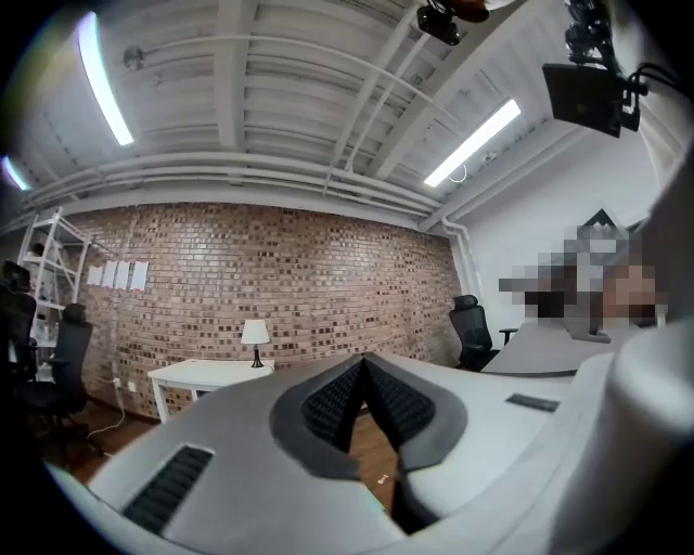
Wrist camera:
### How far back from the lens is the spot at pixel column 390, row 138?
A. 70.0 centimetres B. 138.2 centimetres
B

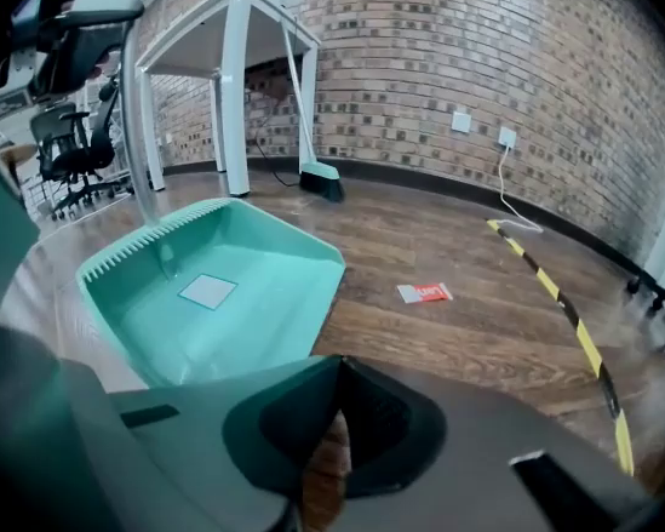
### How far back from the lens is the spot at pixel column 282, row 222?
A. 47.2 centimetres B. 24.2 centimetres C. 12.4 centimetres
B

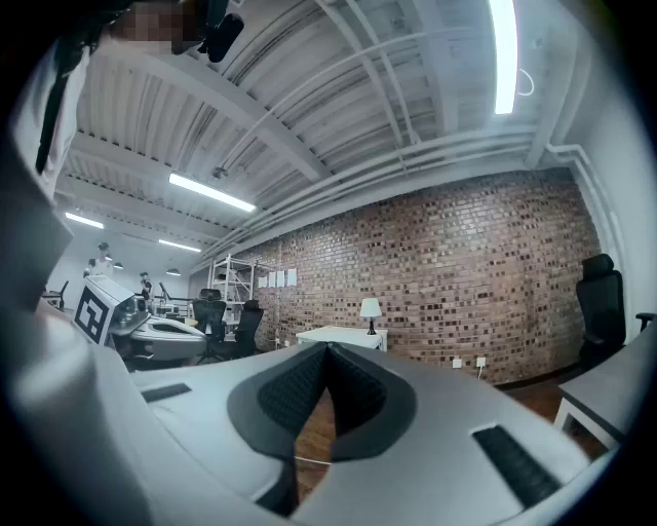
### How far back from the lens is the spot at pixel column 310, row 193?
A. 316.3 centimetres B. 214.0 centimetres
B

